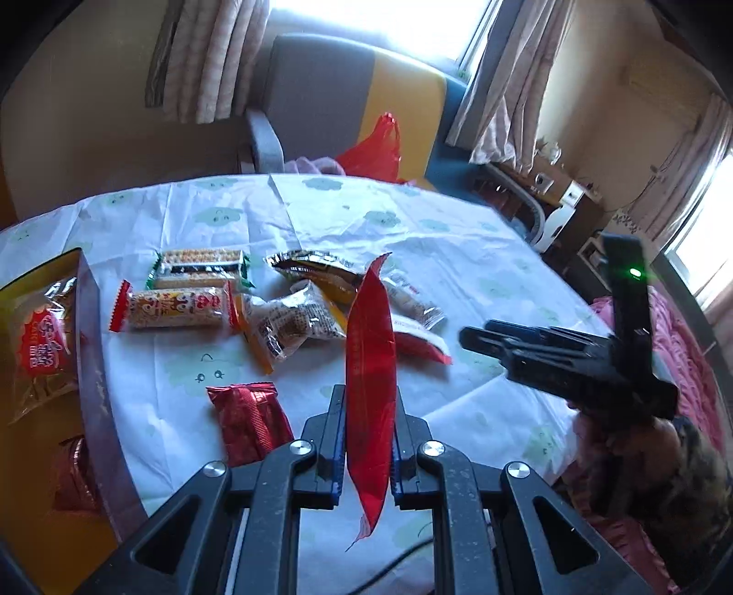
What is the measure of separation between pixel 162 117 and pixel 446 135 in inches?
47.60

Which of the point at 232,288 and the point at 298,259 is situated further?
the point at 298,259

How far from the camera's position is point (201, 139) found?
2.945ft

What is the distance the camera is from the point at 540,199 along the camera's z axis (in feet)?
4.229

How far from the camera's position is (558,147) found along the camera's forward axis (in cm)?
150.8

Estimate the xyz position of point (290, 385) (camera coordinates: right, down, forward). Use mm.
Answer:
(-58, 51, 210)

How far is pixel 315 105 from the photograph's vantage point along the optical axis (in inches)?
31.21

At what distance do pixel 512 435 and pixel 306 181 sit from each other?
46.2 cm

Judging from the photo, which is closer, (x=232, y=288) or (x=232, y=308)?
(x=232, y=308)

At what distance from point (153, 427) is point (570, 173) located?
2.914 metres

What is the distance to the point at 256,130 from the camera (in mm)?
595

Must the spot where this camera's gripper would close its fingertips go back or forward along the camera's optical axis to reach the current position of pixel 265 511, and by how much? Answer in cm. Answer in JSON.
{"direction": "back", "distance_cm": 8.3}

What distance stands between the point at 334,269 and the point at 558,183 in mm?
1908

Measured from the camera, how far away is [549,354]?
154 mm

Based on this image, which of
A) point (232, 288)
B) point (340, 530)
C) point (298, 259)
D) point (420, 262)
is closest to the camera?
point (340, 530)

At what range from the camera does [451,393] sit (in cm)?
25.0

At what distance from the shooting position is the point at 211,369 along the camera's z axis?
0.195 meters

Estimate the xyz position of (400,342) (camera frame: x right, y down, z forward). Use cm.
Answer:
(3.3, 2.1, 25.5)

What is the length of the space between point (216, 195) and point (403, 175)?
3.346ft

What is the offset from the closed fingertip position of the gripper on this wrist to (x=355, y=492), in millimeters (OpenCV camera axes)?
(-6, 86, 38)

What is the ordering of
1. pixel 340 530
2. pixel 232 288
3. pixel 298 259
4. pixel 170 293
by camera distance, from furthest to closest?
pixel 298 259 > pixel 232 288 > pixel 170 293 > pixel 340 530

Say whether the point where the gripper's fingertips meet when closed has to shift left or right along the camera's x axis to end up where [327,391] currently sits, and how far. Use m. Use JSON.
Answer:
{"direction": "left", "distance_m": 0.029}

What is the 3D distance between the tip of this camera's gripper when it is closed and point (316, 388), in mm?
94

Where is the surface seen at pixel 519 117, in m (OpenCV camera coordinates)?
(0.863, -1.119, 1.082)

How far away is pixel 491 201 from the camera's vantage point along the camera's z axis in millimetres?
1431

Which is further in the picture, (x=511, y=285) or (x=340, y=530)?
(x=511, y=285)

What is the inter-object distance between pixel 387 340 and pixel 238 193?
1.220ft
